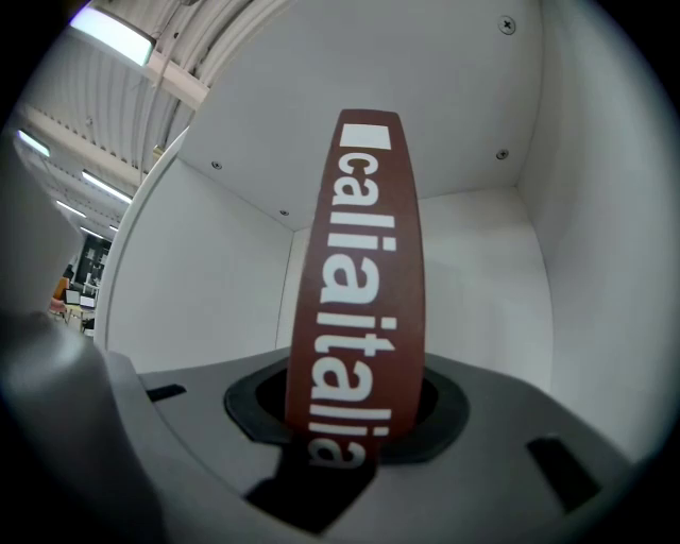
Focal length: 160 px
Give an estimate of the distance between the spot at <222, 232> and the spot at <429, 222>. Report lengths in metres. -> 0.282m.
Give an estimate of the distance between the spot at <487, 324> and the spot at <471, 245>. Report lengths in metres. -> 0.090m.
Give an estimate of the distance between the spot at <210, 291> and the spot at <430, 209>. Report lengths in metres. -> 0.310m.
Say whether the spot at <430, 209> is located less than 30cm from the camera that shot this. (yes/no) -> Yes.
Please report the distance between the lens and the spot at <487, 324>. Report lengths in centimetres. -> 13.1cm.
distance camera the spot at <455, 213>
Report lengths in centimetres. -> 17.4cm.
